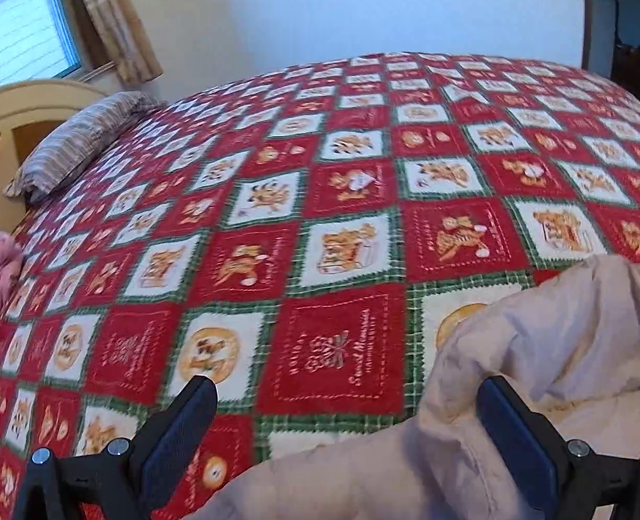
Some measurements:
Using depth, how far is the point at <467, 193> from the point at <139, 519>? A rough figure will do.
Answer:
about 31 cm
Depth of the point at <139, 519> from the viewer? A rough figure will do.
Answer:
about 4 cm
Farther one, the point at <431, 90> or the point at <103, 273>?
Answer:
the point at <431, 90>
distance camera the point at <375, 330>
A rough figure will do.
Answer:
about 20 cm
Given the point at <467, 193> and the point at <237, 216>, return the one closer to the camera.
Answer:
the point at <467, 193>
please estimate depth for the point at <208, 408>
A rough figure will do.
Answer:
about 9 cm
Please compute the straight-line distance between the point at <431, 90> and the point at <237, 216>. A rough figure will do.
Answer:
about 43 cm
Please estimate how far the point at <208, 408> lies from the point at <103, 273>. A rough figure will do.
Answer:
about 32 cm
